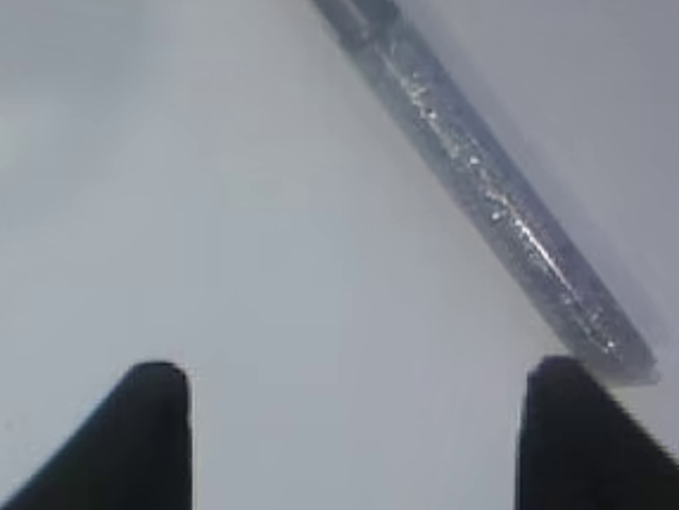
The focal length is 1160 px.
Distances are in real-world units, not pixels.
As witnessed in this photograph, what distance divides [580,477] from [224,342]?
0.534 feet

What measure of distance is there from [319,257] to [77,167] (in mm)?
54

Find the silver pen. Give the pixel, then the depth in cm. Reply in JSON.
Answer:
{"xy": [449, 138], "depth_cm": 23.8}

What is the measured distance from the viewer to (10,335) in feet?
0.81

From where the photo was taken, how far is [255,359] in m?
0.26

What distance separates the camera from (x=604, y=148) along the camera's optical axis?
0.25m

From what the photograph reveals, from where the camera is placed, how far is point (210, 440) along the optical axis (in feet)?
0.85

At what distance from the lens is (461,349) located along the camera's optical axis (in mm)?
262

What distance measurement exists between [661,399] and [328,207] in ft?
0.29

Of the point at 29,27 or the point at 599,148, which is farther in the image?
the point at 599,148

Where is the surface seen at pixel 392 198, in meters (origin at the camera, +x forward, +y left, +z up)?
(0.250, -0.011, 0.012)

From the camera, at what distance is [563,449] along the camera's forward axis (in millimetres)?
102

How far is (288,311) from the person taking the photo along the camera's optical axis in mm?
254

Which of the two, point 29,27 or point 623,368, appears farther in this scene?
point 623,368

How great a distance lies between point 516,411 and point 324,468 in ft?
0.15

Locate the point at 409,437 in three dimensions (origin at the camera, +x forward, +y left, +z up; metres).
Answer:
(0.266, -0.016, -0.040)

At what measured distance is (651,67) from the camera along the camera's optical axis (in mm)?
249
